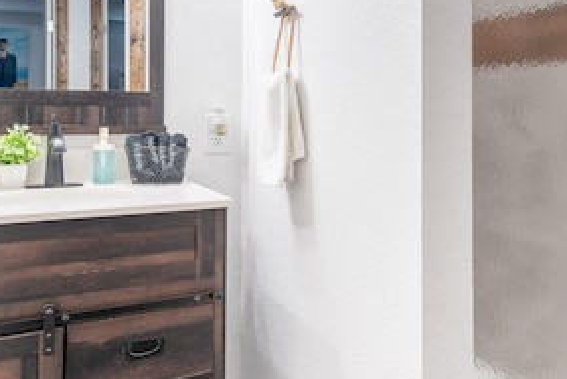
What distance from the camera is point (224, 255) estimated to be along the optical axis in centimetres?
144

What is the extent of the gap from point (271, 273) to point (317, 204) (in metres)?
0.40

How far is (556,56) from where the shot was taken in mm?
1454

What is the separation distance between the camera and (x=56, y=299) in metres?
1.29

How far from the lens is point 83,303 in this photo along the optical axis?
1.32m

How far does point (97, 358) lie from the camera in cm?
134

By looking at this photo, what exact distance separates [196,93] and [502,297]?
1146 mm

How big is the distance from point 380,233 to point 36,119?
3.71 feet

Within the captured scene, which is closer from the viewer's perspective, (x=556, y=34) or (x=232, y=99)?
(x=556, y=34)

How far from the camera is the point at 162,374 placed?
140 centimetres

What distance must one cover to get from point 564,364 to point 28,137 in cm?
164

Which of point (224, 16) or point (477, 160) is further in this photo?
point (224, 16)

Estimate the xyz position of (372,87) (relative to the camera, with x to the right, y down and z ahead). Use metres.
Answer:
(0.20, -0.23, 1.21)

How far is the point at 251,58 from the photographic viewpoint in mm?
1889

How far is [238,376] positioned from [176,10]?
1292mm

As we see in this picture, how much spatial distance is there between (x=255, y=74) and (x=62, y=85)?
1.98ft

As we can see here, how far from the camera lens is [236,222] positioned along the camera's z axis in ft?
6.60

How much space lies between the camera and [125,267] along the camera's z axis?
1348mm

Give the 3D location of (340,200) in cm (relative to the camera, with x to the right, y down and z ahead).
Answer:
(14, 2, 138)

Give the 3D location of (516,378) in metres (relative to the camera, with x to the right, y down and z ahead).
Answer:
(0.62, 0.49, 1.50)

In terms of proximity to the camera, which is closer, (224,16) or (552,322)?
(552,322)
